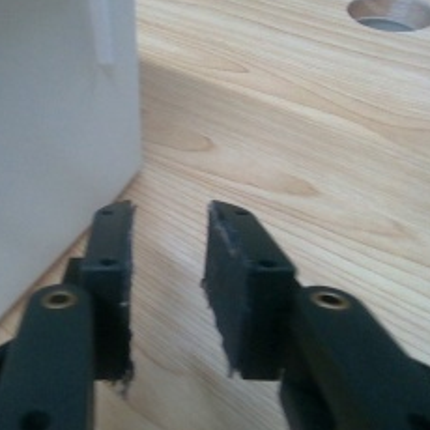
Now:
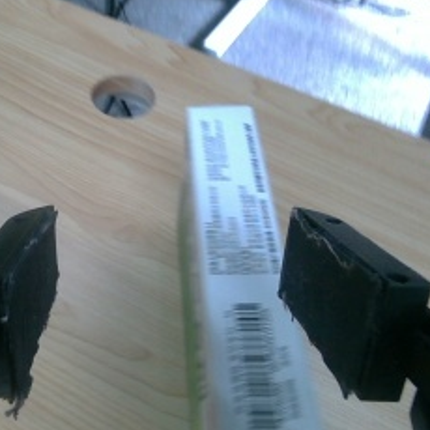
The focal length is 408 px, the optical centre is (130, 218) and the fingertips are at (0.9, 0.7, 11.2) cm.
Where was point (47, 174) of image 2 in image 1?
[318, 84]
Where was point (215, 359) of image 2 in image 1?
out of view
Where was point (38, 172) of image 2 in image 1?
[305, 82]
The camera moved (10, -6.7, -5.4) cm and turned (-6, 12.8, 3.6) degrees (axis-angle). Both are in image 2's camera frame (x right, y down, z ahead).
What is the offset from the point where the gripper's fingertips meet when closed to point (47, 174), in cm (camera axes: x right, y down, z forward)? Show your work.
Match in image 1: (318, 84)
Lens distortion: small
Corrected for the turn = (318, 84) rotated by (6, -12.8, -3.6) degrees = (212, 38)
Shift in x = 212 - 47 = 165 px
Pixels from centre = 212 - 130 = 82 px
Depth = (focal length × move right - pixels from centre × move ahead) / shift = (408 × 10 - 82 × (-5.4)) / 165 = (4080 - (-442.8)) / 165 = 4522.8 / 165 = 27.4 cm
Right of the camera = (x - centre x) × depth / focal length = (47 - 130) × 27.4 / 408 = -5.6 cm
Down from the camera = (y - centre y) × depth / focal length = (174 - 218) × 27.4 / 408 = -3.0 cm
Offset = (right, down, depth) - fingertips = (-5.6, -3.0, 27.4) - (0.9, 0.7, 11.2) = (-6.5, -3.7, 16.2) cm
Would the fingertips close on that exact spot? no
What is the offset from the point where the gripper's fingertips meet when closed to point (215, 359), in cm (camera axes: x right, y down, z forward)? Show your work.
Match in image 1: out of view, so can't triangulate
Depth by eye ≈ 12.2 cm
Right of the camera = (x - centre x) × depth / focal length = (215 - 130) × 12.2 / 408 = 2.5 cm
Down from the camera = (y - centre y) × depth / focal length = (359 - 218) × 12.2 / 408 = 4.2 cm
Offset = (right, down, depth) - fingertips = (2.5, 4.2, 12.2) - (0.9, 0.7, 11.2) = (1.6, 3.5, 1.0) cm
Would the fingertips close on that exact spot? no
